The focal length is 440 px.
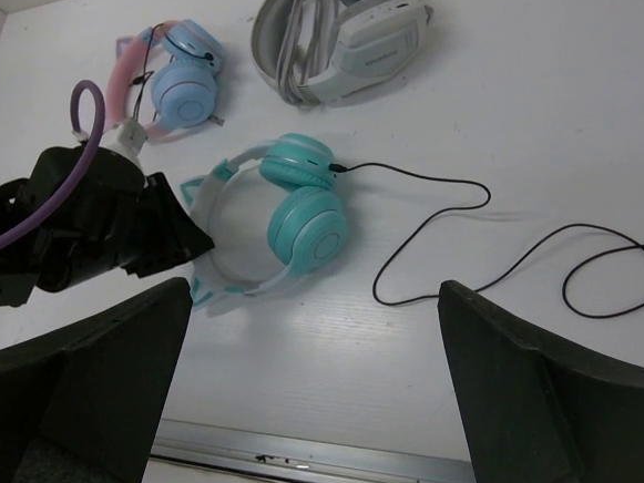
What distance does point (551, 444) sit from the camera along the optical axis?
73mm

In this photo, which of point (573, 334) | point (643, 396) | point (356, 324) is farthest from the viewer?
point (356, 324)

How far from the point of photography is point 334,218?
42.8 cm

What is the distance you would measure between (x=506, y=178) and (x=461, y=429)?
9.73 inches

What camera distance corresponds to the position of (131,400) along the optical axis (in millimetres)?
108

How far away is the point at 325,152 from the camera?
0.452 metres

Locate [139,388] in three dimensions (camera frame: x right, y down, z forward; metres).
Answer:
(-0.047, 0.037, 0.112)

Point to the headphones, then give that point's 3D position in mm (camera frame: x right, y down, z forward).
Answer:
[303, 219], at (-18, -21, 422)

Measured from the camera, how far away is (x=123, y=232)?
0.348m

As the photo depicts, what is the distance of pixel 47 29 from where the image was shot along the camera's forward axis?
2.616 feet

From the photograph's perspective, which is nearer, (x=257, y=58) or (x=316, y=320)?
(x=316, y=320)

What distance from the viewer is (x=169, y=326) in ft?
0.432

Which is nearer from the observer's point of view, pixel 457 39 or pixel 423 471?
pixel 423 471

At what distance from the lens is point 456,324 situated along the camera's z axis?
0.420 feet

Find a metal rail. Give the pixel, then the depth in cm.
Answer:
[297,458], 43.9 cm

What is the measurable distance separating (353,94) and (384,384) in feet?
1.110

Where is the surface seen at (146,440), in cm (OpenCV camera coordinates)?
(-4.7, 5.3, 11.7)

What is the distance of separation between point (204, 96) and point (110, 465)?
0.526m

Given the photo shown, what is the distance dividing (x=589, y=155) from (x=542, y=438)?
1.398ft
